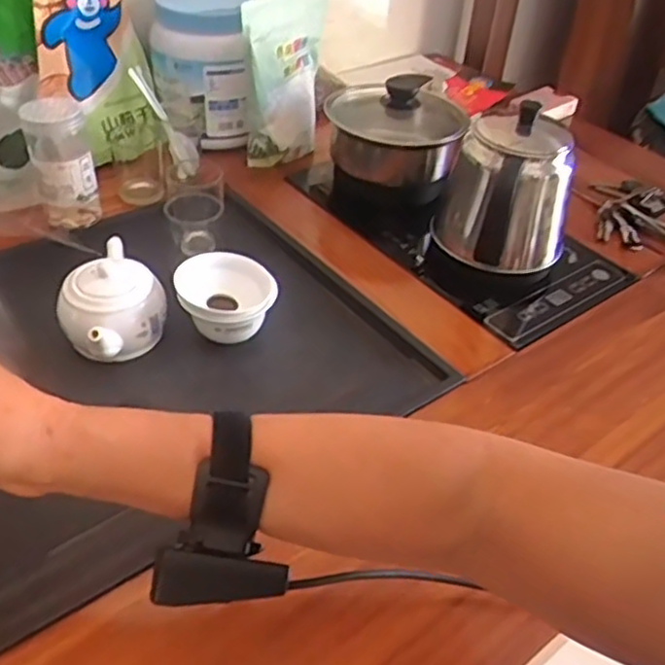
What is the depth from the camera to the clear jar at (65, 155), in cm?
63.3
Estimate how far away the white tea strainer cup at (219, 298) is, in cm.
56.9
